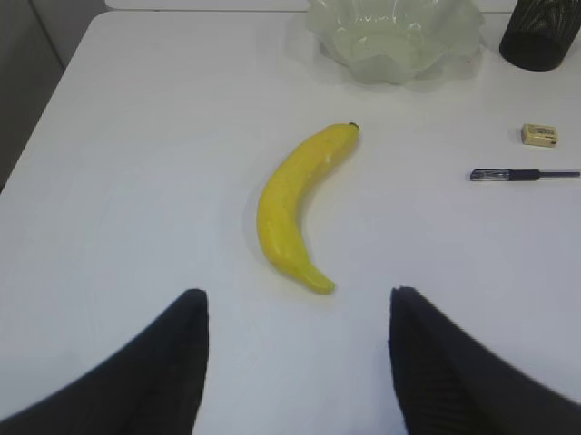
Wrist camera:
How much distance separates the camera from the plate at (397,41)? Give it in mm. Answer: Maybe 608 mm.
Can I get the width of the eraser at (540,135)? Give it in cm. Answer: Around 2.4 cm across.
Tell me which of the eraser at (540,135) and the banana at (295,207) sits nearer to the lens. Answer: Looks like the banana.
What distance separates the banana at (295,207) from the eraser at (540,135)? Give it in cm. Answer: Close to 28.4 cm.
